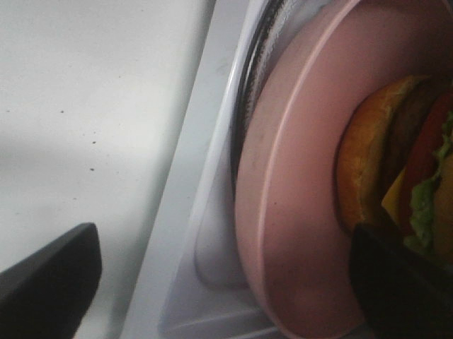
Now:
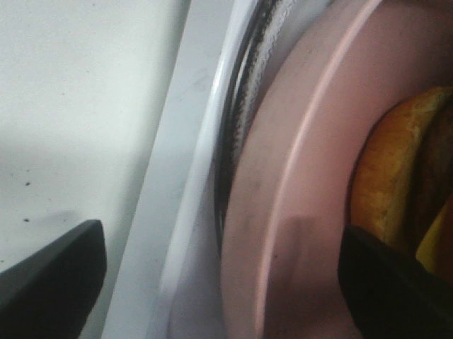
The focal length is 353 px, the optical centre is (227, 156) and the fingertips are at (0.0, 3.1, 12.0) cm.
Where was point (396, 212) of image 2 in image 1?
[370, 173]
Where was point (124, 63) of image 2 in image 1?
[161, 55]
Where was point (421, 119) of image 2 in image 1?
[392, 100]
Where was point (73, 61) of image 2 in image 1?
[125, 53]
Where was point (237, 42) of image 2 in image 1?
[249, 39]
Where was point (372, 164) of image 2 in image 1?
[353, 136]
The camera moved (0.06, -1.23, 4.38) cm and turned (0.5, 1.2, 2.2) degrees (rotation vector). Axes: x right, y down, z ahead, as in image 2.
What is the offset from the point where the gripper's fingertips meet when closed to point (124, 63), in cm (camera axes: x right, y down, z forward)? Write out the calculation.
Match in image 1: (161, 55)
Lens distortion: small
Without the rotation = (161, 55) rotated by (-0.5, -1.2, -2.2) degrees = (150, 61)
Parallax in x = 150 - 124 = 26 px
Pixels from centre = 150 - 227 = -77 px
Depth = (focal length × move right - pixels from centre × move ahead) / parallax = (353 × 0.06 - (-77) × 4.38) / 26 = (21.18 - (-337.26)) / 26 = 358.44 / 26 = 13.8 cm
Right of the camera = (x - centre x) × depth / focal length = (124 - 227) × 13.8 / 353 = -4.0 cm
Down from the camera = (y - centre y) × depth / focal length = (63 - 156) × 13.8 / 353 = -3.6 cm
From the fingertips = (right, down, depth) - fingertips = (-4.0, -3.6, 13.8) - (0.0, 3.1, 12.0) = (-4.0, -6.7, 1.8) cm
Would the fingertips close on that exact spot? no
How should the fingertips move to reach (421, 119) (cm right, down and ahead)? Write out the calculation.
Match in image 1: (392, 100)
Lens distortion: small
Without the rotation = (392, 100) rotated by (-0.5, -1.2, -2.2) degrees = (381, 98)
Parallax in x = 381 - 421 = -40 px
Pixels from centre = 381 - 227 = 154 px
Depth = (focal length × move right - pixels from centre × move ahead) / parallax = (353 × 0.06 - 154 × 4.38) / (-40) = (21.18 - 674.52) / (-40) = -653.34 / (-40) = 16.3 cm
Right of the camera = (x - centre x) × depth / focal length = (421 - 227) × 16.3 / 353 = 9.0 cm
Down from the camera = (y - centre y) × depth / focal length = (119 - 156) × 16.3 / 353 = -1.7 cm
From the fingertips = (right, down, depth) - fingertips = (9.0, -1.7, 16.3) - (0.0, 3.1, 12.0) = (9.0, -4.8, 4.3) cm
Would the fingertips close on that exact spot? no
